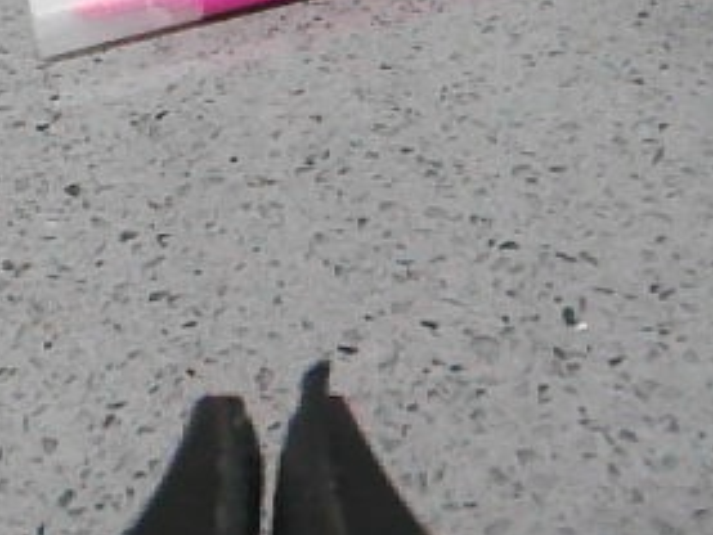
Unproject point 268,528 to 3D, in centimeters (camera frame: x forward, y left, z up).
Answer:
(12.4, 0.8, -2.5)

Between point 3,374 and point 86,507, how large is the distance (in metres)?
0.03

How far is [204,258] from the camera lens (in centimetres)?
20.5

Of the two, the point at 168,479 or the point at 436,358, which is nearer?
the point at 168,479

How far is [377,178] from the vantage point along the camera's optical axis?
0.22 metres

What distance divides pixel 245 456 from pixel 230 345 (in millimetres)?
88

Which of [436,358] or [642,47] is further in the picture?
[642,47]

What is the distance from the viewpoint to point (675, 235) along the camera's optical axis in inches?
7.90

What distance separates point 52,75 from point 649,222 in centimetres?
12.3

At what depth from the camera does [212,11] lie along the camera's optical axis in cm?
26.3

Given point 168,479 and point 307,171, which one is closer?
point 168,479

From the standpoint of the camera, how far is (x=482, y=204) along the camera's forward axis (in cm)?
21.0

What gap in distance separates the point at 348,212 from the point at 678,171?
0.06 meters

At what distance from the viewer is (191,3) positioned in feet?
0.85

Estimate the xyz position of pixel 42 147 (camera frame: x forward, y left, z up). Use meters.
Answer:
(0.233, 0.059, 0.022)

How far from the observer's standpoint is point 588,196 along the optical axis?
0.21 metres

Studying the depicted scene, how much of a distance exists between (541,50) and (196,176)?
7.3 centimetres

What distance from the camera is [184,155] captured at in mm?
228

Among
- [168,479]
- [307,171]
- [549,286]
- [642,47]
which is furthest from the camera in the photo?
[642,47]

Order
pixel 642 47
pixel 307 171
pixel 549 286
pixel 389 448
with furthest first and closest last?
pixel 642 47 → pixel 307 171 → pixel 549 286 → pixel 389 448

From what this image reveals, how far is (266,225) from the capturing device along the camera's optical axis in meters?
0.21

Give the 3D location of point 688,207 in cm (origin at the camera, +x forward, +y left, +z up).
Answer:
(20.6, -5.3, 1.0)

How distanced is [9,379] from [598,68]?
0.402 feet
